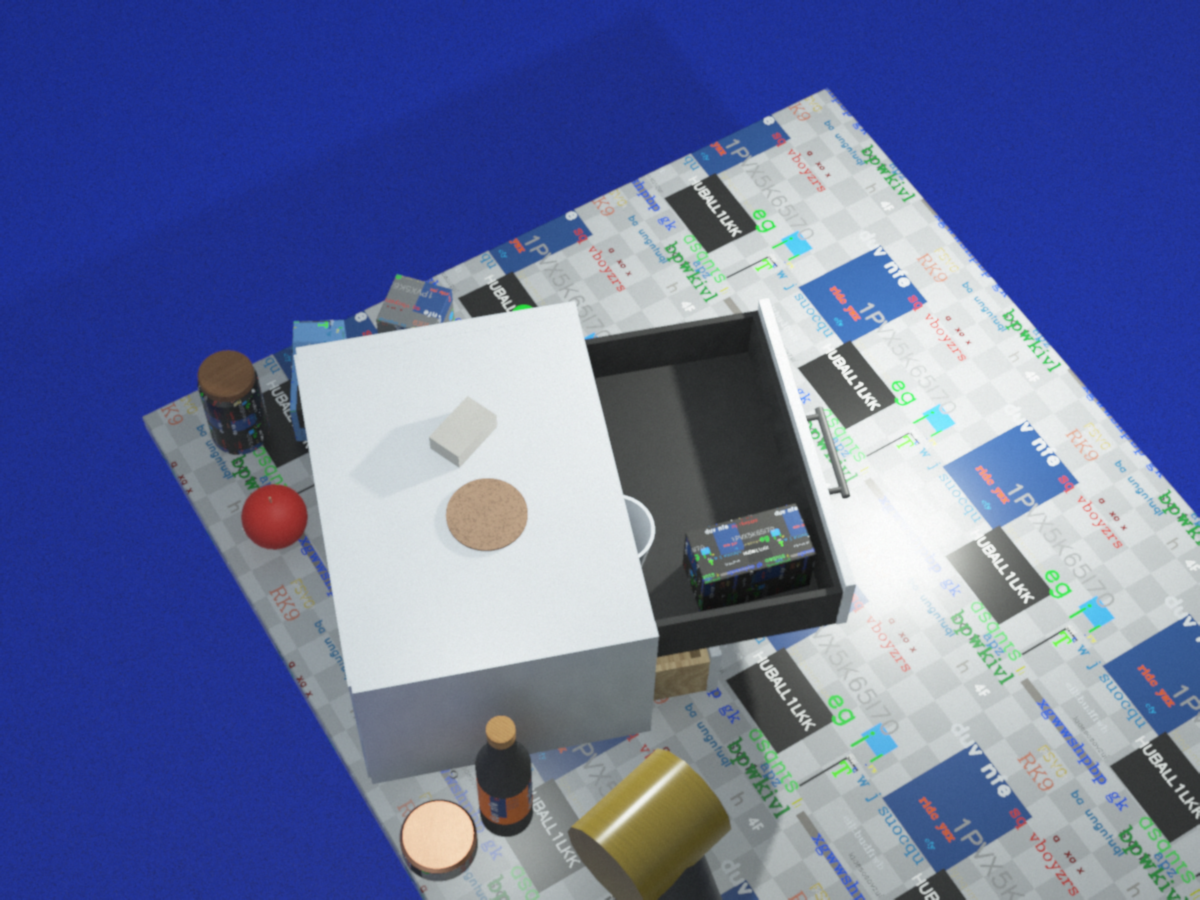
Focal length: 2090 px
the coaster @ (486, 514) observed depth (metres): 2.2
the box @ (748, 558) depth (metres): 2.3
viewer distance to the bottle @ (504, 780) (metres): 2.2
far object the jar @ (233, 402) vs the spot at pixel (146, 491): spot at pixel (146, 491)
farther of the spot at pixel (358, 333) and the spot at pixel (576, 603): spot at pixel (358, 333)
